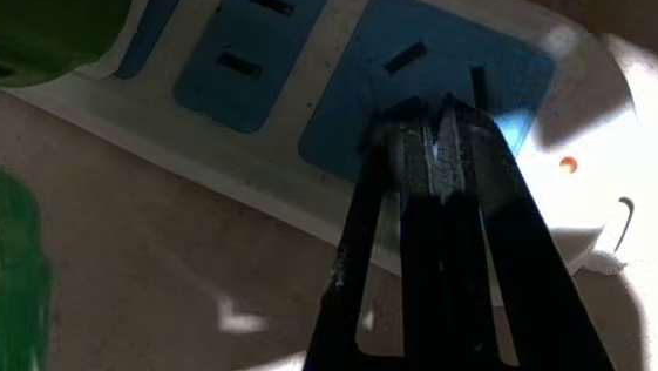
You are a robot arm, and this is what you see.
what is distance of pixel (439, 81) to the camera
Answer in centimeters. ~10.8 centimeters.
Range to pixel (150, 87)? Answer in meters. ~0.118 meters.
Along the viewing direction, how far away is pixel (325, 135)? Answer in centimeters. ~11.0 centimeters.
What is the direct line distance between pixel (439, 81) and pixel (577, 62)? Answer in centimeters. ~2.1 centimeters.
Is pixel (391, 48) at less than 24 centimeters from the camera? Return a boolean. True
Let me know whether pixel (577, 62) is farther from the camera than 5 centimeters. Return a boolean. True
